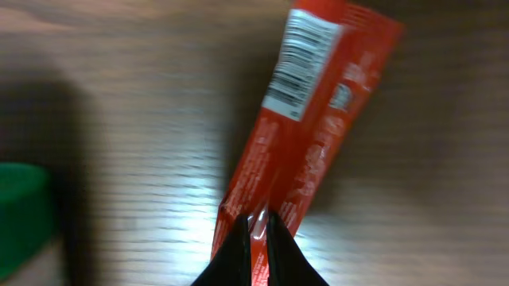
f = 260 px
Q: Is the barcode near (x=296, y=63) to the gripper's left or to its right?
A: right
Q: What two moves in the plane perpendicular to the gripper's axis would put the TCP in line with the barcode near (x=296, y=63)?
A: right by 13 millimeters, up by 60 millimeters
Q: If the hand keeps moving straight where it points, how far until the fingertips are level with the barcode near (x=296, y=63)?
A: approx. 8 millimeters
